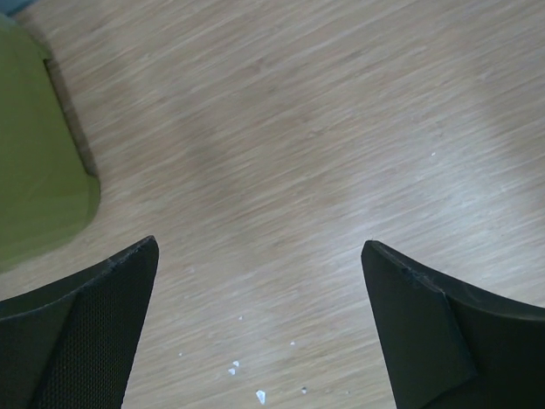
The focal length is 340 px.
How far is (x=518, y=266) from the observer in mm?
321

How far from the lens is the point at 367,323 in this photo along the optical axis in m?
0.34

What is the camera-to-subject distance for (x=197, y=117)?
13.47 inches

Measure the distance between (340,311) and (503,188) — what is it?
0.19 meters

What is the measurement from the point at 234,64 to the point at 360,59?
0.12 m

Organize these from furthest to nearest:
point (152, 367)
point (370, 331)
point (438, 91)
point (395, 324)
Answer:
point (152, 367) → point (370, 331) → point (438, 91) → point (395, 324)

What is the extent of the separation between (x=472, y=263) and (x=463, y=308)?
0.29 metres

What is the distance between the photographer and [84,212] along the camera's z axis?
13.07 inches

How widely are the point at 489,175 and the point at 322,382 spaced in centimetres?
26.3

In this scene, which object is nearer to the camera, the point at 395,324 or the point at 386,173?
the point at 395,324

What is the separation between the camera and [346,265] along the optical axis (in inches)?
13.39

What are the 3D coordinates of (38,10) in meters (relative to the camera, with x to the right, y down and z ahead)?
(-0.242, -0.201, 0.350)

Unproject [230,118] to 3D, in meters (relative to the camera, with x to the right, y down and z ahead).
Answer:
(-0.042, -0.085, 0.338)

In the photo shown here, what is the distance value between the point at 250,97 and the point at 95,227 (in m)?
0.22

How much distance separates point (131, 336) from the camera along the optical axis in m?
0.12

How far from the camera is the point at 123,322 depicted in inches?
4.44

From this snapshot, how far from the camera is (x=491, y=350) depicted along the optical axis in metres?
0.07

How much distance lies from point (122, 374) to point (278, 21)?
31.6cm

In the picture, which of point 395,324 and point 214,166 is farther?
point 214,166

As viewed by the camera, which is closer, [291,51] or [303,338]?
[291,51]

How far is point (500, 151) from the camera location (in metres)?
0.31

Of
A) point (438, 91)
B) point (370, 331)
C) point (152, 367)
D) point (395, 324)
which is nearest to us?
point (395, 324)

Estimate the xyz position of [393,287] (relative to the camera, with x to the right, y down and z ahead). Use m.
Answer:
(0.042, 0.028, 0.118)
